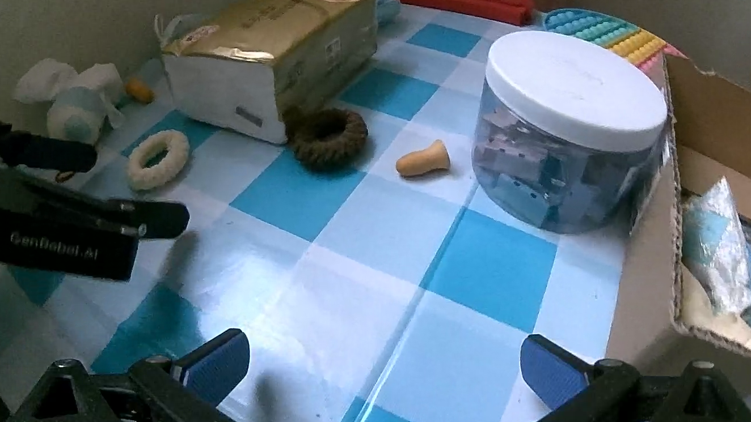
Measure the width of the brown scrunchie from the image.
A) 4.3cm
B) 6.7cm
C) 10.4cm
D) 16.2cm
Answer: A
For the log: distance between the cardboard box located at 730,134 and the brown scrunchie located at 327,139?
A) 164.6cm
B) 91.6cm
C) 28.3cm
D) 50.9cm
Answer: C
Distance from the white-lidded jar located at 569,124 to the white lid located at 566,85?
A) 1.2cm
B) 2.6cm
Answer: B
